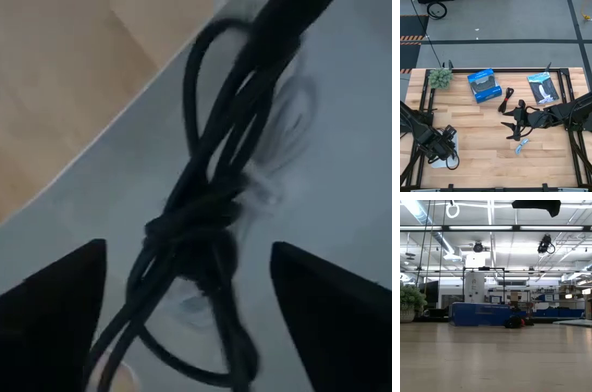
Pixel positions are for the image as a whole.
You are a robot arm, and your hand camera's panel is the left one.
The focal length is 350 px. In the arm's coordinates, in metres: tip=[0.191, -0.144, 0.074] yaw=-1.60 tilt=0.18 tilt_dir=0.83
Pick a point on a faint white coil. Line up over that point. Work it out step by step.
Faint white coil: pixel (286, 142)
Going straight down, the gripper lands at: (201, 223)
Error right in the picture ~ 0.041 m
Error up in the picture ~ 0.030 m
Picture right, in the arm's axes = (cos(yaw), sin(yaw)) = (cos(-1.60), sin(-1.60)) = (-0.029, -1.000)
Picture up, in the arm's axes = (-sin(yaw), cos(yaw)) = (1.000, -0.029)
Move = error right * picture right + error up * picture up = 0.041 * (-0.029, -1.000) + 0.030 * (1.000, -0.029) = (0.029, -0.042) m
New position = tip + move = (0.191, -0.144) + (0.029, -0.042) = (0.220, -0.186) m
Length of the move = sqrt(0.029**2 + (-0.042)**2) = 0.051 m
Lined up to begin with (within 0.02 m)? 0.051 >= 0.02, so no
